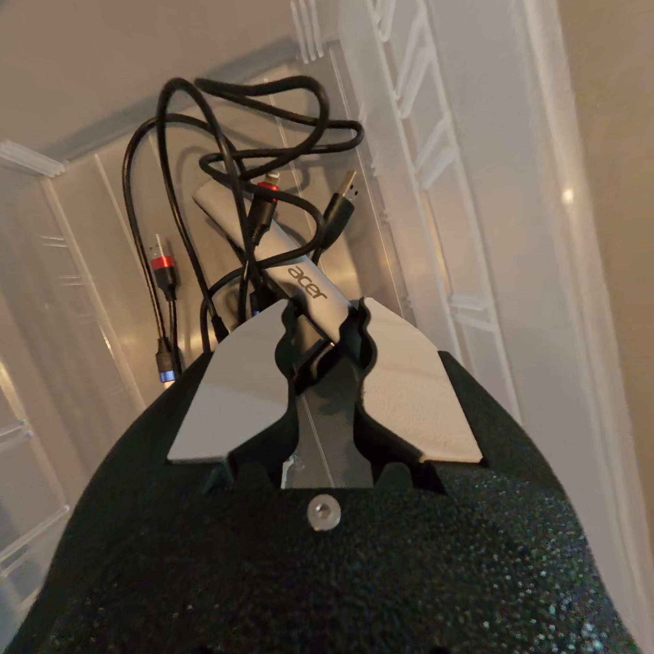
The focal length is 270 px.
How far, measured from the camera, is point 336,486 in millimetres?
173

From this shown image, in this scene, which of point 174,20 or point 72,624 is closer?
point 72,624

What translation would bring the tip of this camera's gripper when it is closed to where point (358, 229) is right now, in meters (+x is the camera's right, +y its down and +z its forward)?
(0.018, -0.041, 0.004)

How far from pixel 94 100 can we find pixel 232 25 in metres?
0.083

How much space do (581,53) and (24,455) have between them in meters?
0.312

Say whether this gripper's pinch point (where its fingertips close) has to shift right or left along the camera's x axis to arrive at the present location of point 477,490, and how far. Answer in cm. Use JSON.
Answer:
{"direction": "right", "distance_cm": 3.1}

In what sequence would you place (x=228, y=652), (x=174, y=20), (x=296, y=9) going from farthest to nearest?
(x=174, y=20) > (x=296, y=9) > (x=228, y=652)

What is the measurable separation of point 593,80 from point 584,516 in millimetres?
178

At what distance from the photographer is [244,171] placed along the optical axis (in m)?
0.139

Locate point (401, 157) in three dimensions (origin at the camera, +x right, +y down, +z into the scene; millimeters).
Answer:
(27, -62, 101)

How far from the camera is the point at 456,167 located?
0.230ft

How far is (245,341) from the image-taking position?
97 mm

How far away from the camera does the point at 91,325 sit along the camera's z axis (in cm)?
16.7

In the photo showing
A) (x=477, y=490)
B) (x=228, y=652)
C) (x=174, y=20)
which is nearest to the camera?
(x=228, y=652)

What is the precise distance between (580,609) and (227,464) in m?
0.065

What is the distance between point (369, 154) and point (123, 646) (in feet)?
0.564

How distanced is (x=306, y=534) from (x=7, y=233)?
203 millimetres

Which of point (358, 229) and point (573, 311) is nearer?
point (573, 311)

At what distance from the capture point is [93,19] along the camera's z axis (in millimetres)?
142

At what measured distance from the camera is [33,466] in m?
0.128

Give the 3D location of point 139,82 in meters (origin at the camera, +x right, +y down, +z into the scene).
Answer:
(-0.098, -0.128, 0.144)

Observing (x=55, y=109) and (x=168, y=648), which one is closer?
(x=168, y=648)

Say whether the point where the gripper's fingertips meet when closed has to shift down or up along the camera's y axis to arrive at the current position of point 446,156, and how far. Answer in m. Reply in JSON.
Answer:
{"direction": "up", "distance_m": 0.034}

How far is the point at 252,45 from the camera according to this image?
0.136 metres

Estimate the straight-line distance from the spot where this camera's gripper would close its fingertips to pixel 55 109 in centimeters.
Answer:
18.3

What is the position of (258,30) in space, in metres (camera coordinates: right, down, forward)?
(-0.034, -0.146, 0.135)

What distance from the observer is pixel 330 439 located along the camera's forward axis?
169 mm
